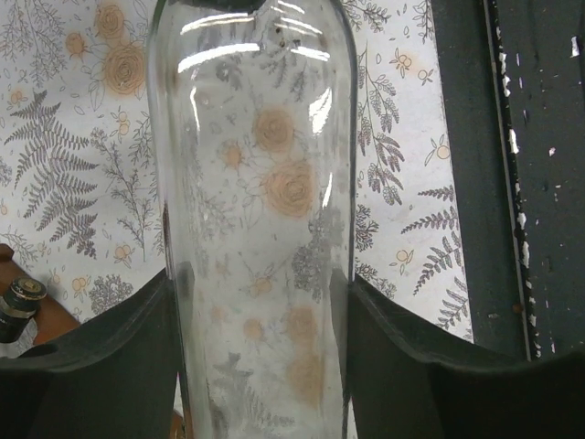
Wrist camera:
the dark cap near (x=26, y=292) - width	2.6 cm
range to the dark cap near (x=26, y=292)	32.7 cm
